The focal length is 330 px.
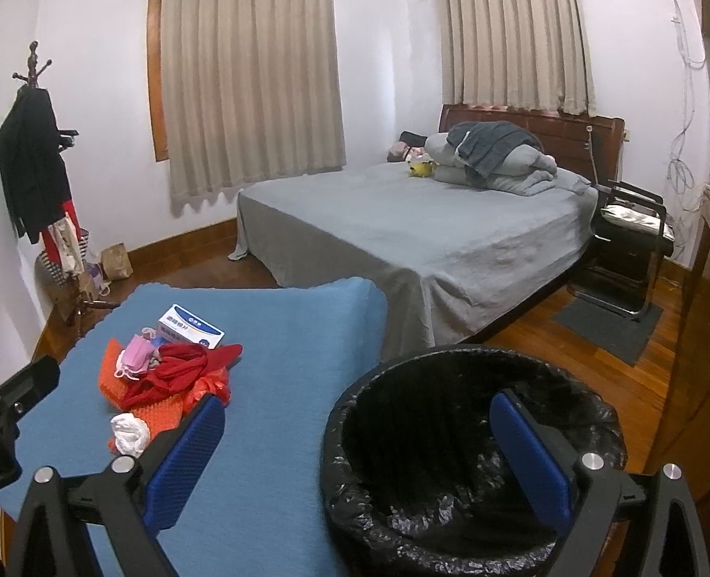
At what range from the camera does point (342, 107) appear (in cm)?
278.5

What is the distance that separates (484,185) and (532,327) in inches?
34.04

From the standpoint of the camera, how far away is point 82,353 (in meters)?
0.501

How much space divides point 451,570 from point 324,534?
0.421ft

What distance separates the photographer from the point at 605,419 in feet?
0.928

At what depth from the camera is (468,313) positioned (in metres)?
1.036

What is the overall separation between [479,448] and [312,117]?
9.291 feet

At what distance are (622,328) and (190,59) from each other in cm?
322.8

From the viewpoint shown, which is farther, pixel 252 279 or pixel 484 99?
pixel 484 99

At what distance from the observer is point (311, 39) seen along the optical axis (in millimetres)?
2251

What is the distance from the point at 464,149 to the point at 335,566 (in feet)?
5.844

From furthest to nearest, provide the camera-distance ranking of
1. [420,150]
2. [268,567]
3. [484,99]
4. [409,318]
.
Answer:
[420,150], [484,99], [409,318], [268,567]

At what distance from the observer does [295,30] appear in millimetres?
2137

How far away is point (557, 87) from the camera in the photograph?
1.818 m

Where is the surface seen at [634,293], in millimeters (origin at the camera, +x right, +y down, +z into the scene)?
(1617, 14, 1397)

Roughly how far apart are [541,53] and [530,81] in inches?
11.02

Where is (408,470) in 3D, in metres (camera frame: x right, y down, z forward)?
(0.077, 0.264, 0.423)

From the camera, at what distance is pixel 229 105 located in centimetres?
216.1

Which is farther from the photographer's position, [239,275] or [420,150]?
[420,150]

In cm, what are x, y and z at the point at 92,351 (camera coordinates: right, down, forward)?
(-53.6, 12.3, 50.6)

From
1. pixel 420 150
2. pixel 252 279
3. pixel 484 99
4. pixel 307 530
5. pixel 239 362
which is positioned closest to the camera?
pixel 307 530

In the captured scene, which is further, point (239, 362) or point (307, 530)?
point (239, 362)

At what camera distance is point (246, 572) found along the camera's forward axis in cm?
20.0
